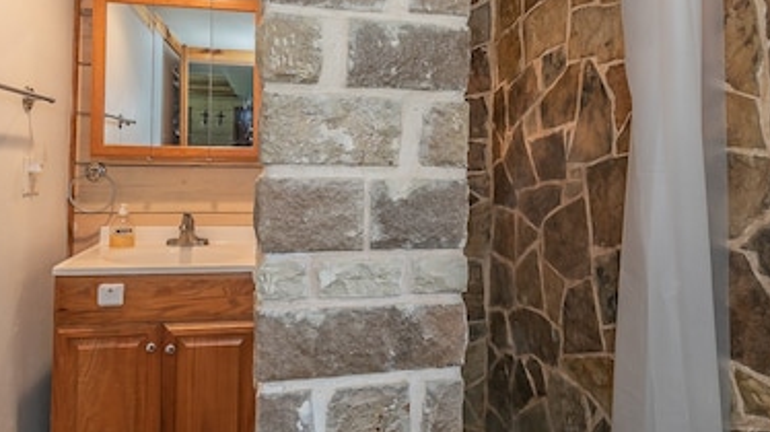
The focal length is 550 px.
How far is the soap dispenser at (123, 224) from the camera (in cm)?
225.2
